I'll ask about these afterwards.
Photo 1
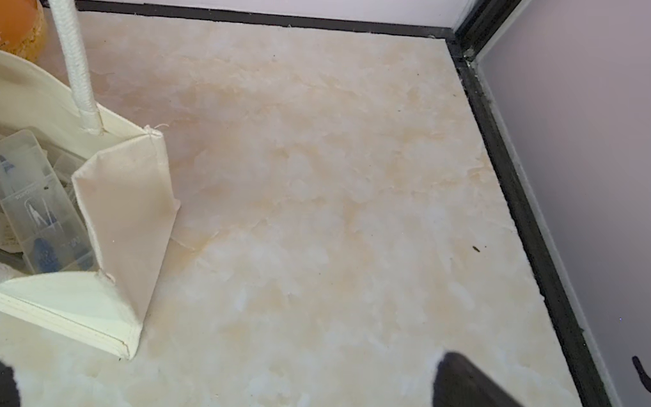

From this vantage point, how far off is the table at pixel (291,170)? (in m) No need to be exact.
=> In camera coordinates, the table at pixel (291,170) has a depth of 0.43 metres.
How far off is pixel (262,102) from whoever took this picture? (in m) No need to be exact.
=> Pixel (262,102) lies at roughly 0.46 metres from the camera.
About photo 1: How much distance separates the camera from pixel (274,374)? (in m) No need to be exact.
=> The distance from the camera to pixel (274,374) is 0.35 metres.
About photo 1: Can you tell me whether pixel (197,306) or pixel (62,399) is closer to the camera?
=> In the comparison between pixel (197,306) and pixel (62,399), the closer to the camera is pixel (62,399).
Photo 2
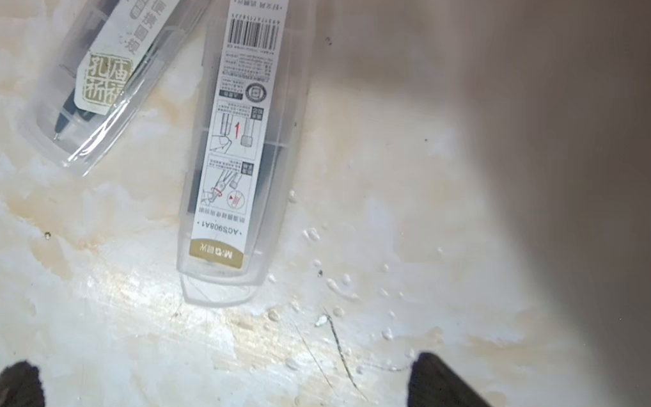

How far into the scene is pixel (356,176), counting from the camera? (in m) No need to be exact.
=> Judging by eye, pixel (356,176) is 0.20 metres from the camera.
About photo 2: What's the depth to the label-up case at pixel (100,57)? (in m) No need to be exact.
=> The label-up case at pixel (100,57) has a depth from the camera of 0.16 metres.
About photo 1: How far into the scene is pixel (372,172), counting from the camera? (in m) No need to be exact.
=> Pixel (372,172) lies at roughly 0.46 metres from the camera.
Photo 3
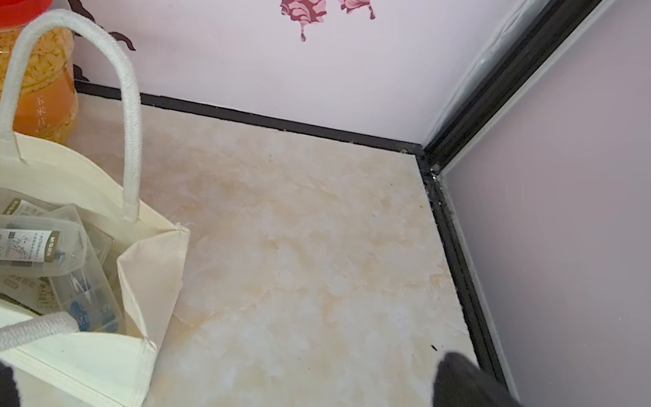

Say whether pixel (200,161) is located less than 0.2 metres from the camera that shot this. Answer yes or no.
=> No.
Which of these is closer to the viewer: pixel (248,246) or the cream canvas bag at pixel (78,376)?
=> Between pixel (248,246) and the cream canvas bag at pixel (78,376), the one closer to the camera is the cream canvas bag at pixel (78,376).
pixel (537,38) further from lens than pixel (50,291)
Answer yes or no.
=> Yes.
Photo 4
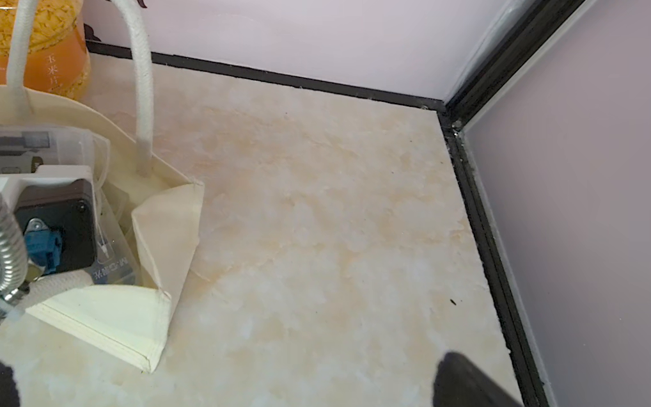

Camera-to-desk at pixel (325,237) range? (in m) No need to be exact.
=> From where the picture was taken, the desk at pixel (325,237) is about 0.51 metres away.
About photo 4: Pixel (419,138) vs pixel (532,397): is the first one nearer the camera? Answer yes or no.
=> No.
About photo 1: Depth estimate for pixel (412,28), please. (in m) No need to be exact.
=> Pixel (412,28) sits 0.61 metres from the camera.
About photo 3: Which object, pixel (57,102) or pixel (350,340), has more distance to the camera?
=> Looking at pixel (57,102) and pixel (350,340), the one further back is pixel (350,340).
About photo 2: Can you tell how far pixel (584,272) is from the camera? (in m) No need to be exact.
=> The camera is separated from pixel (584,272) by 0.22 metres.
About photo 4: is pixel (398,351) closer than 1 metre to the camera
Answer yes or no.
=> Yes.
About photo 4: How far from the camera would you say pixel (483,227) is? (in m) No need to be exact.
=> The image puts pixel (483,227) at a depth of 0.66 metres.
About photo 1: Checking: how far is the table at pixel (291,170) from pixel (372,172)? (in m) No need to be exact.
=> Measured point to point, the table at pixel (291,170) and pixel (372,172) are 0.08 metres apart.
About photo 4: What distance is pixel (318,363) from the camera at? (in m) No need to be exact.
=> Measured from the camera, pixel (318,363) is 0.44 metres away.
